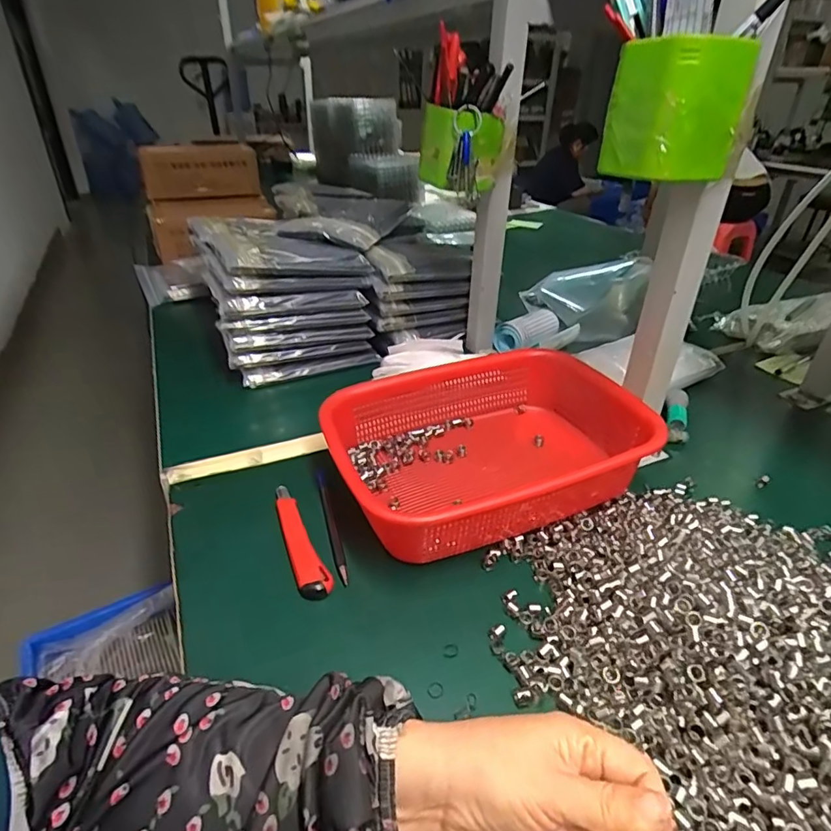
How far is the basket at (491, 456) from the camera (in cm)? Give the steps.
Edge pixels: (353, 497), (652, 408)
Actual size across the view ~ 29.4 cm
Size in the image = sqrt((652 - 353)**2 + (497 - 408)**2) = 312 px
Focal length ~ 520 px
Depth = focal length * actual size / size in the image = 520 * 29.4 / 312 = 49.0 cm
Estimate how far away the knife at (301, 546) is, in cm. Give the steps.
Edge pixels: (276, 489), (327, 596)
Actual size across the view ~ 10.0 cm
Size in the image = sqrt((327 - 276)**2 + (596 - 489)**2) = 119 px
Depth = focal length * actual size / size in the image = 520 * 10.0 / 119 = 43.7 cm
